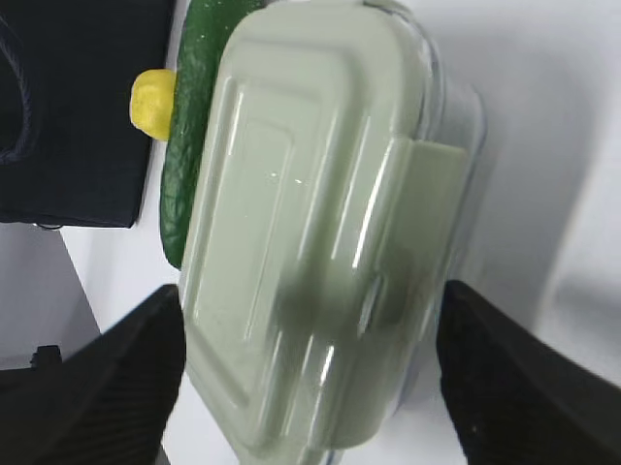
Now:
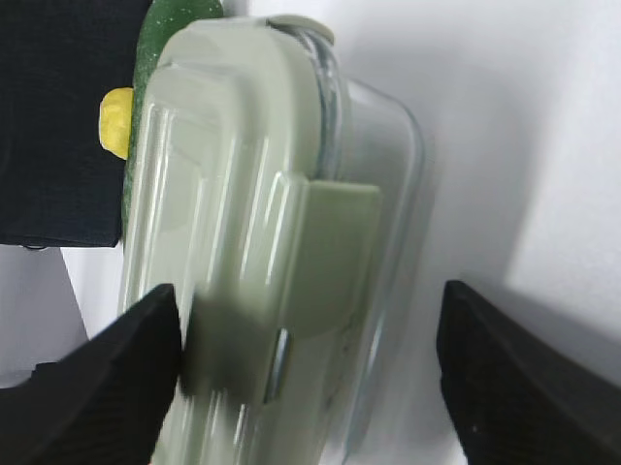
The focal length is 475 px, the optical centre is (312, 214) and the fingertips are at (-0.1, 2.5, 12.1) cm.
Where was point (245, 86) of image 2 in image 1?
[349, 59]
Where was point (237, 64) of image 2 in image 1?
[339, 40]
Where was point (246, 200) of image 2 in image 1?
[348, 161]
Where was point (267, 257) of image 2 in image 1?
[365, 216]
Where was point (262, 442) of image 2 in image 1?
[349, 378]
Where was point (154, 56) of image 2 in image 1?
[202, 37]
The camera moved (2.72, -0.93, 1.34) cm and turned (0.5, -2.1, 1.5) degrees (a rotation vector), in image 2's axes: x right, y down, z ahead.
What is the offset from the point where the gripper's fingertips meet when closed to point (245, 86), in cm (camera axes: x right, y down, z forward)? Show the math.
In image 1: (349, 59)
Lens distortion: small
Corrected for the turn = (349, 59) rotated by (-0.5, 2.1, -1.5) degrees = (362, 62)
Parallax in x = 362 − 245 = 117 px
Pixels from centre = 362 − 312 = 50 px
Depth = (focal length × move right − pixels from centre × move ahead) ÷ parallax = (475 × 2.72 − 50 × 1.34) ÷ 117 = (1292 − 67) ÷ 117 = 1225 ÷ 117 = 10.5 cm
Right of the camera = (x − centre x) × depth ÷ focal length = (245 − 312) × 10.5 ÷ 475 = -1.5 cm
Down from the camera = (y − centre y) × depth ÷ focal length = (86 − 214) × 10.5 ÷ 475 = -2.8 cm
Offset = (right, down, depth) − fingertips = (-1.5, -2.8, 10.5) − (-0.1, 2.5, 12.1) = (-1.4, -5.3, -1.6) cm
If I closed now, would that point be between the fingertips? no
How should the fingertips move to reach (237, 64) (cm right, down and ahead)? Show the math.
In image 1: (339, 40)
Lens distortion: small
Corrected for the turn = (339, 40) rotated by (-0.5, 2.1, -1.5) degrees = (352, 43)
Parallax in x = 352 − 237 = 115 px
Pixels from centre = 352 − 312 = 40 px
Depth = (focal length × move right − pixels from centre × move ahead) ÷ parallax = (475 × 2.72 − 40 × 1.34) ÷ 115 = (1292 − 53.6) ÷ 115 = 1238.4 ÷ 115 = 10.8 cm
Right of the camera = (x − centre x) × depth ÷ focal length = (237 − 312) × 10.8 ÷ 475 = -1.7 cm
Down from the camera = (y − centre y) × depth ÷ focal length = (64 − 214) × 10.8 ÷ 475 = -3.4 cm
Offset = (right, down, depth) − fingertips = (-1.7, -3.4, 10.8) − (-0.1, 2.5, 12.1) = (-1.6, -5.9, -1.3) cm
If I closed now, would that point be between the fingertips? no
